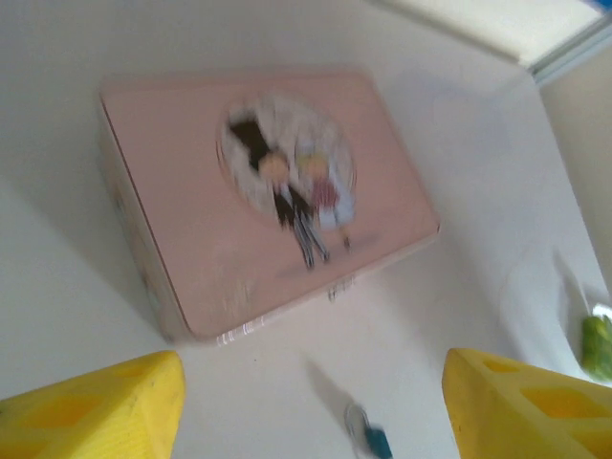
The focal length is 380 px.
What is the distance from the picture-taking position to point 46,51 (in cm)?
30.9

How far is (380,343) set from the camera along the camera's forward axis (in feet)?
1.242

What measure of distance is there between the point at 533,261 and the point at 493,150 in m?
0.182

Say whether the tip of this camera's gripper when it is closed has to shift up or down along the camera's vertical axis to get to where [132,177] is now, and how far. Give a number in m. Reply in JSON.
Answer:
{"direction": "up", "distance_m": 0.066}

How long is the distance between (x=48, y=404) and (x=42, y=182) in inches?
10.50

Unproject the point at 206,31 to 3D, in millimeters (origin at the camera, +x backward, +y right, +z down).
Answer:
(-394, -106, -209)

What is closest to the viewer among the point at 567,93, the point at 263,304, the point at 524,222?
the point at 263,304

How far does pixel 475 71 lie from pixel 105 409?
0.732m

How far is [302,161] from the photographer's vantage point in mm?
290

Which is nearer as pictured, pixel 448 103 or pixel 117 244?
pixel 117 244

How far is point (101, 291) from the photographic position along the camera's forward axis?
27.6 cm

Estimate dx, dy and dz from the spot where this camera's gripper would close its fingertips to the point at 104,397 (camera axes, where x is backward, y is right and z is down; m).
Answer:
(0.024, -0.039, -0.004)

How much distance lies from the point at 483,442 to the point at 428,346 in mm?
359

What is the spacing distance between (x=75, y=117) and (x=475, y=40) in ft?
2.291

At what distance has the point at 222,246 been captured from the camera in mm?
239

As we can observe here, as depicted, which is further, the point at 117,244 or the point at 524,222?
the point at 524,222

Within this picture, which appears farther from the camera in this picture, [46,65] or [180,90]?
[46,65]

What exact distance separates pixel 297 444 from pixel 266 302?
149mm

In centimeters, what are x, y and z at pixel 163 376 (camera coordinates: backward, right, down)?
(-8.3, -3.2, 3.3)

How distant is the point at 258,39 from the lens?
42.6 centimetres

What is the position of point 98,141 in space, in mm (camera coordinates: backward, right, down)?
(-307, -171, -72)

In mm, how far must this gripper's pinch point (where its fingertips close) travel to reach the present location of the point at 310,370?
258

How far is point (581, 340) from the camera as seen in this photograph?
0.548 meters

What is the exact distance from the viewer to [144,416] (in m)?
0.074

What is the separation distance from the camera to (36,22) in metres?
0.312

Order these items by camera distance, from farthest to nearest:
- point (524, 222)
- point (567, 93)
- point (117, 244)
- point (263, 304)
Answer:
point (567, 93)
point (524, 222)
point (117, 244)
point (263, 304)

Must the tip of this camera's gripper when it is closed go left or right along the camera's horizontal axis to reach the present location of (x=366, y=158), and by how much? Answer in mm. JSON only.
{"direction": "right", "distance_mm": 50}
